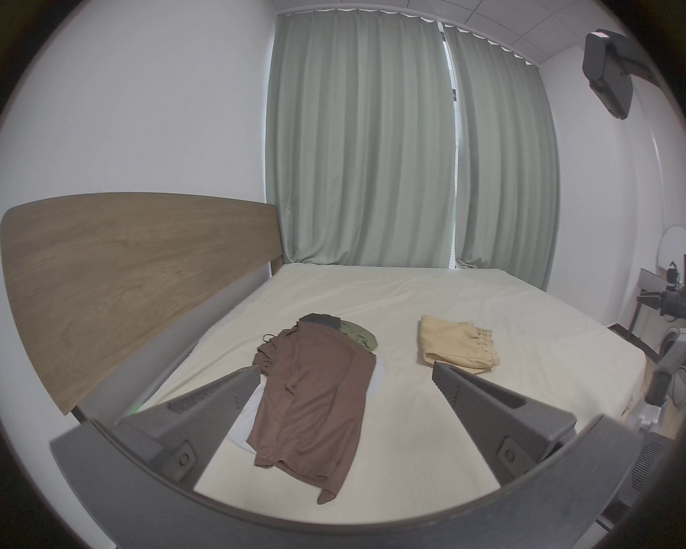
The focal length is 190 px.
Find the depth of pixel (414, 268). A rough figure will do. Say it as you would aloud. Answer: one hundred forty-four centimetres
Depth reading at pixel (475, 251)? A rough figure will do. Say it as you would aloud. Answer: one hundred forty-one centimetres
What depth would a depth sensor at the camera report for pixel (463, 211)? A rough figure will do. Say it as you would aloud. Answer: one hundred thirty-two centimetres
